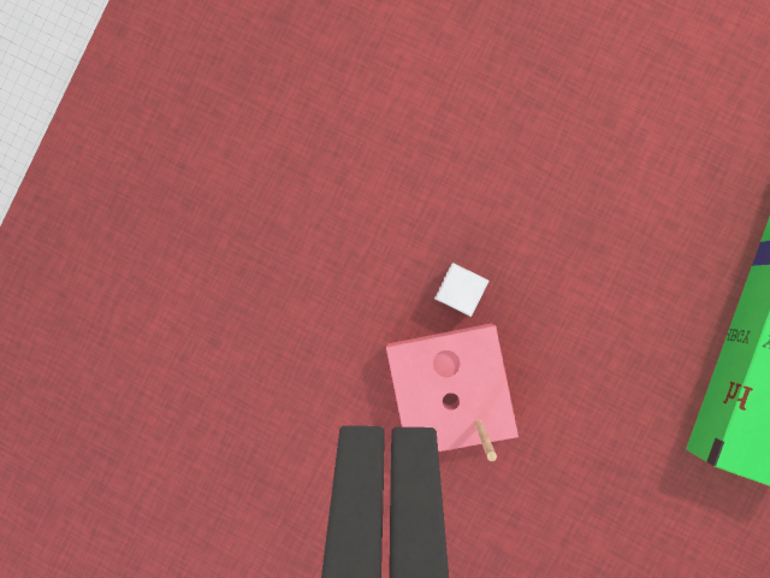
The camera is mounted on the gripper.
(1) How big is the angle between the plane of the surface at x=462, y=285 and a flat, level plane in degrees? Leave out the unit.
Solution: 0
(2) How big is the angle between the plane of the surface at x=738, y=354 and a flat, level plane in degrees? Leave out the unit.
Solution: 90
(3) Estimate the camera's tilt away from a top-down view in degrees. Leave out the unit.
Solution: 4
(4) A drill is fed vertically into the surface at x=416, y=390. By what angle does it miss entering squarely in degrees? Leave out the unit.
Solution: 0
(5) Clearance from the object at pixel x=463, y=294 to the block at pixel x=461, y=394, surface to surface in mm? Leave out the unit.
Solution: 8
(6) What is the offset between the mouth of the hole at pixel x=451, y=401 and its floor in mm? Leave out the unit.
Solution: 17
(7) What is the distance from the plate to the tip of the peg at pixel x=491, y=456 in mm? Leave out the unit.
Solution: 69
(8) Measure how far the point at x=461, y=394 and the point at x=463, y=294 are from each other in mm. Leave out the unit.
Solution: 59
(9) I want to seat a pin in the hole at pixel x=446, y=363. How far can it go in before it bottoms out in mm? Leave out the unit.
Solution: 4
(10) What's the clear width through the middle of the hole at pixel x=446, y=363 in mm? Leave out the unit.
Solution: 16
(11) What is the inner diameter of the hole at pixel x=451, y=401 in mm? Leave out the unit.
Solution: 10
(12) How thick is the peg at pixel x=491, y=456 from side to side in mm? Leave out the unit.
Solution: 4
